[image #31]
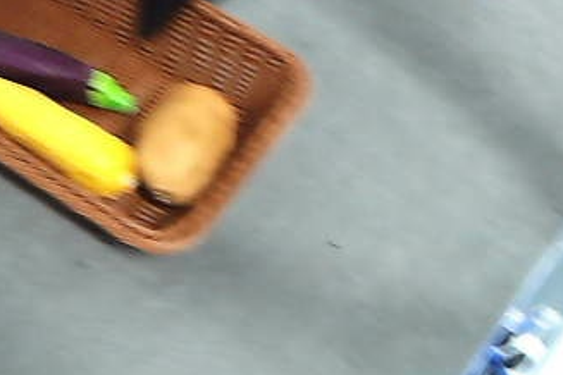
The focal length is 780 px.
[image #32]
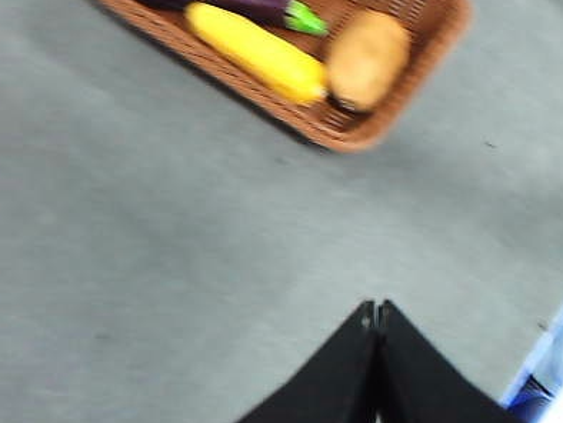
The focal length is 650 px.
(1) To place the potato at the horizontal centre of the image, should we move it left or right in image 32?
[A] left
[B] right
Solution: [A] left
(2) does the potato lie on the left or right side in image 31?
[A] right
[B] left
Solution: [B] left
